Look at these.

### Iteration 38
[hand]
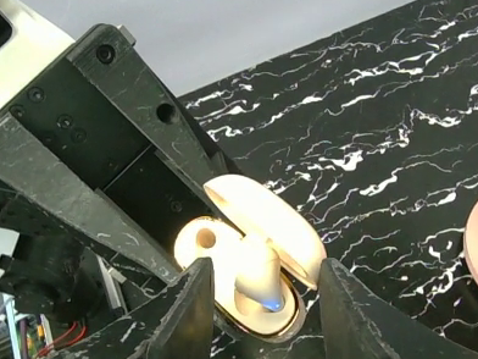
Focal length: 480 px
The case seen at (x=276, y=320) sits 15.5 cm from the camera.
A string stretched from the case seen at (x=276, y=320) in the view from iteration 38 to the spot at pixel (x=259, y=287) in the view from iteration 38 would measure 1.5 cm.

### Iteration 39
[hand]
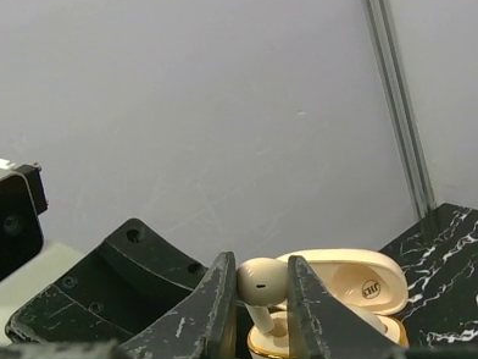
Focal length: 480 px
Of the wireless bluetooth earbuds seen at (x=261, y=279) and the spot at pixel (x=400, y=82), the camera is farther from the spot at pixel (x=400, y=82).
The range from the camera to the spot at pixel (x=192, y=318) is 9.3 cm.
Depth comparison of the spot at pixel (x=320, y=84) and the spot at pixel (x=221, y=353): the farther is the spot at pixel (x=320, y=84).
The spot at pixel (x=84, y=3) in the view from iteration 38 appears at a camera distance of 63.9 cm.

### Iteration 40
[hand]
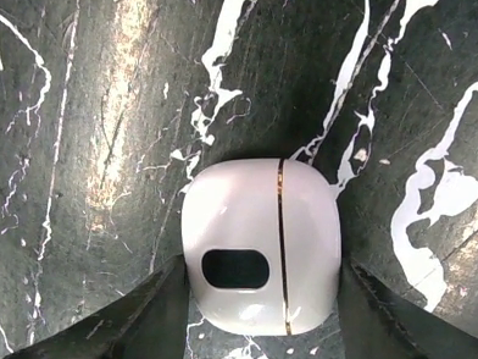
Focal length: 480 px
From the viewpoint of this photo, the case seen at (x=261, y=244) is 12.9 cm away.
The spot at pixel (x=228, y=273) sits 13.5 cm from the camera.
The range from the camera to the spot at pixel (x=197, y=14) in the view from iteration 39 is 66.7 cm.
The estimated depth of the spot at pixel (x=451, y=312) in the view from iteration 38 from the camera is 48.6 cm.
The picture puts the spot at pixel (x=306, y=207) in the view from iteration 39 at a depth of 79.5 cm.
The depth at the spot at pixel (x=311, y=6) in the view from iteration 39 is 74.7 cm.
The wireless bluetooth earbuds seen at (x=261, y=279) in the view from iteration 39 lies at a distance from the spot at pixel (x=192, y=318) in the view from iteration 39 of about 5.0 cm.
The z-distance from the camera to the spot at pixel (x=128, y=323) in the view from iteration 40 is 9.2 cm.
